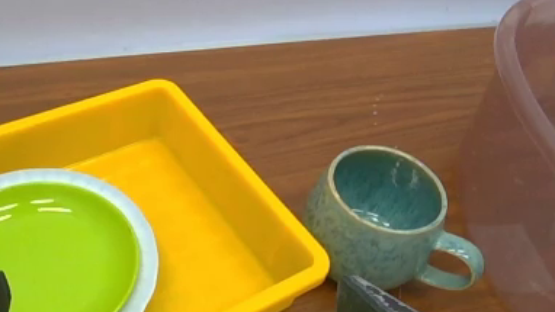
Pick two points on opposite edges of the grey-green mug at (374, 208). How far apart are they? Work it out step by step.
Actual size ≈ 11.2 cm
Opposite edges: (344, 153), (414, 279)
Size in the image = √((414 - 344)² + (279 - 153)²) = 144 px
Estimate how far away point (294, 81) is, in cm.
64.8
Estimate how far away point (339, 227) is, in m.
0.423
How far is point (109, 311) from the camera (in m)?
0.390
